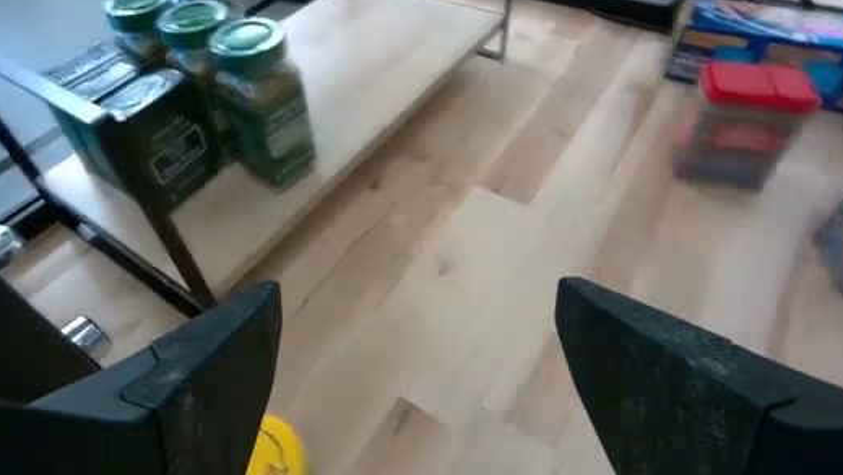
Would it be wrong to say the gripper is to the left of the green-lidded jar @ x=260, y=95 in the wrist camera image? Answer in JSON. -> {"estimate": "yes"}
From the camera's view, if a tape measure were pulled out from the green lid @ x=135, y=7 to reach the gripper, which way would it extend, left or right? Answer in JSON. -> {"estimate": "right"}
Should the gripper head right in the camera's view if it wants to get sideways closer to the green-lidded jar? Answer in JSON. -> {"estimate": "no"}
